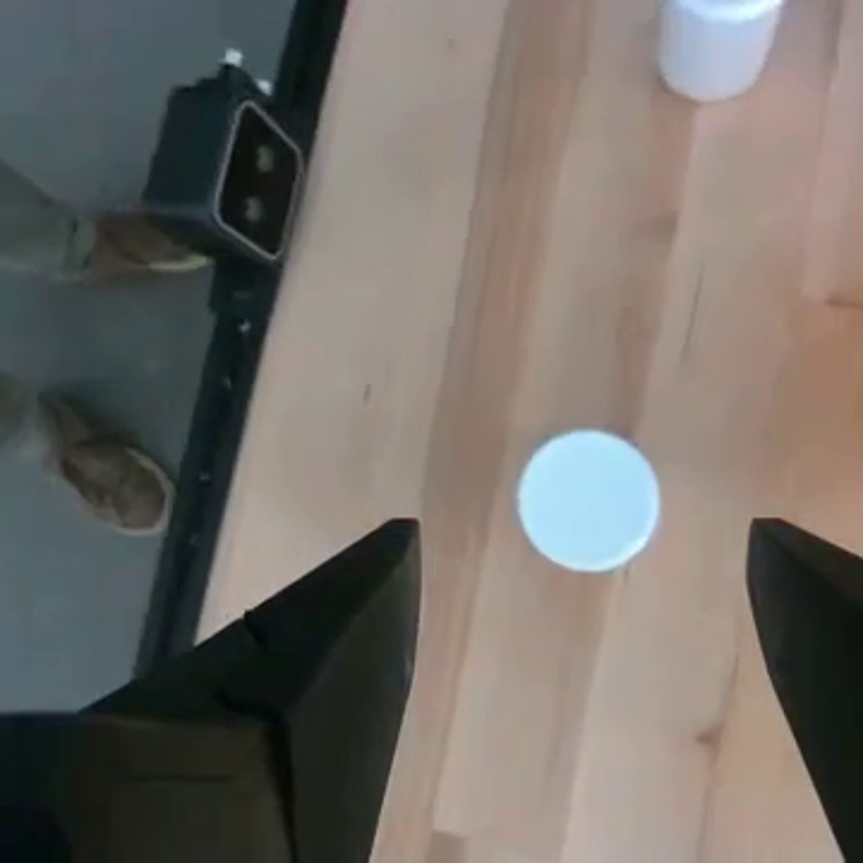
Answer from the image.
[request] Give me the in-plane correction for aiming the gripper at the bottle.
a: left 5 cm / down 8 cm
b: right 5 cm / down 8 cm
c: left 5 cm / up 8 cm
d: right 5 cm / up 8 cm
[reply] d: right 5 cm / up 8 cm
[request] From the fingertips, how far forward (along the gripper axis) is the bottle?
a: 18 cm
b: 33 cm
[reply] a: 18 cm
